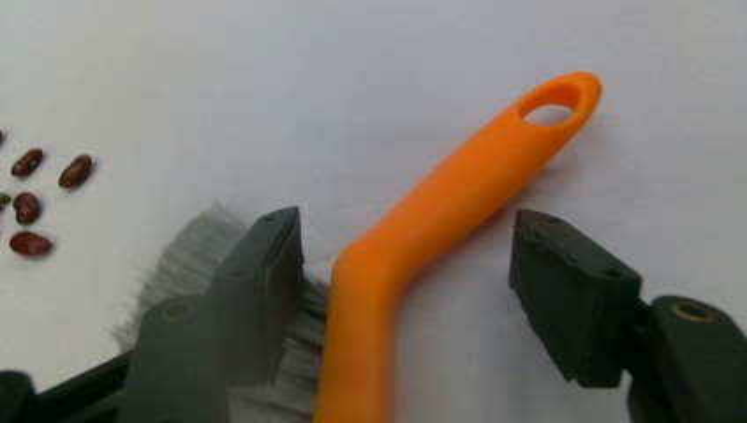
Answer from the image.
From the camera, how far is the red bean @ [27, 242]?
Approximately 13.9 centimeters.
